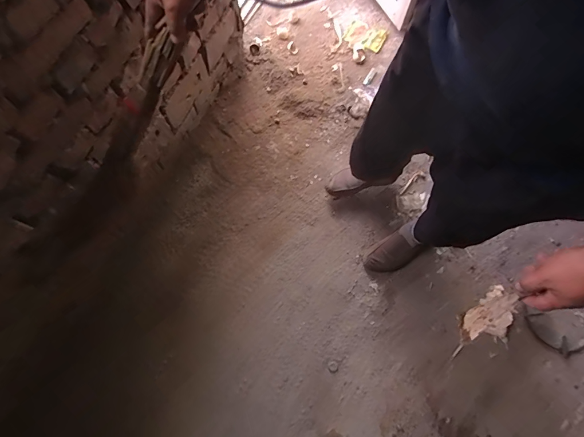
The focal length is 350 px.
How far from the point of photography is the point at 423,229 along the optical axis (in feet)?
3.216

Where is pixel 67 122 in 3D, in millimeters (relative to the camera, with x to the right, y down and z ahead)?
(-478, -205, 748)

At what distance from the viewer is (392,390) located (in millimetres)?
1021

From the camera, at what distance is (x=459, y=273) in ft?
3.746

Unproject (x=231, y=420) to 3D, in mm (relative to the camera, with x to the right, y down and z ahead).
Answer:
(-169, 560, 976)

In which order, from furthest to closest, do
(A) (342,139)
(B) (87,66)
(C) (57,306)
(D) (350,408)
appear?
(A) (342,139) → (D) (350,408) → (C) (57,306) → (B) (87,66)

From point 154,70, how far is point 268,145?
445 millimetres

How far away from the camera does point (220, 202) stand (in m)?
1.194

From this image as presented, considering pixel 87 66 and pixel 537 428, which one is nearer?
pixel 87 66

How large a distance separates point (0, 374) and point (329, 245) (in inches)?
35.50

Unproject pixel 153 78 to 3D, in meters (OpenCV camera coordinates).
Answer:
(-0.369, -0.372, 0.935)

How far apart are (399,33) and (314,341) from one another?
47.44 inches

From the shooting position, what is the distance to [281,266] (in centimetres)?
112.7

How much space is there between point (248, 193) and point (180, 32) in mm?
732

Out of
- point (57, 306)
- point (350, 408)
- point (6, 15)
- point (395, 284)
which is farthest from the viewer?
point (395, 284)

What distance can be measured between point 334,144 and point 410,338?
68.7 cm

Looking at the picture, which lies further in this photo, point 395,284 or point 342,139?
point 342,139

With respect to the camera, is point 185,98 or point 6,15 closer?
point 6,15

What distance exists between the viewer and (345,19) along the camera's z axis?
1428 millimetres

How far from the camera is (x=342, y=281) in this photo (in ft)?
3.653

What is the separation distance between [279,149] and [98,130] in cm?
58.7

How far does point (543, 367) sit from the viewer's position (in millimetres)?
1046

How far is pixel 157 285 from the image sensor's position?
1084mm
